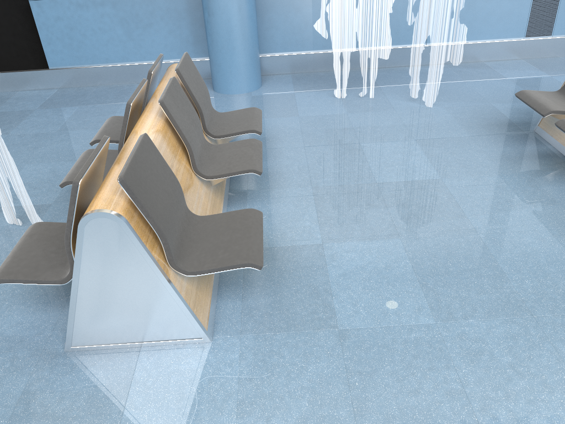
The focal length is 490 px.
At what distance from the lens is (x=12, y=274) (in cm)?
231

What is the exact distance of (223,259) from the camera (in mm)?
2339

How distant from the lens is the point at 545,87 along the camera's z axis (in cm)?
532

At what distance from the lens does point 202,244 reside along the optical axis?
8.12ft

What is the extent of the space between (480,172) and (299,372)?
2.34 metres

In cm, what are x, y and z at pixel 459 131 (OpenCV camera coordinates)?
(161, -73, 444)

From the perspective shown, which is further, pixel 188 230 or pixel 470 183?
pixel 470 183

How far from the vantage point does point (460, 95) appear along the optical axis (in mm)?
5248

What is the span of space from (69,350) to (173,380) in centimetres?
59

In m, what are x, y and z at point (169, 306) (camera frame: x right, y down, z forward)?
(-0.53, 0.44, 2.30)

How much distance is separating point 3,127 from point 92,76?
1.42 metres

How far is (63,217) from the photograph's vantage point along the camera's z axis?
3.52m

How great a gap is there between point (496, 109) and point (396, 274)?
2870 mm

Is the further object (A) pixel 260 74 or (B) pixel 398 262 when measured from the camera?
(A) pixel 260 74

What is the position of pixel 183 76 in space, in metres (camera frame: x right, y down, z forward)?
(-0.70, -0.95, 3.44)

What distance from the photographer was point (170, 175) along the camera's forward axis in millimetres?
2508

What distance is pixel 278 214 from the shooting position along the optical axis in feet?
11.2

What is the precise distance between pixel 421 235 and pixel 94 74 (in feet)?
15.9

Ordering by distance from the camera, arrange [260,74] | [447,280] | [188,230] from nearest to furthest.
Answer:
[188,230] → [447,280] → [260,74]

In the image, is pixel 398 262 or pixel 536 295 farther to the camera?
pixel 398 262

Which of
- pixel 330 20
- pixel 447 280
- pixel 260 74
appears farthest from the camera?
pixel 260 74

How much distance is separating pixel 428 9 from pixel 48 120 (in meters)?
4.05

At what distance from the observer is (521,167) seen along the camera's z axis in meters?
3.81
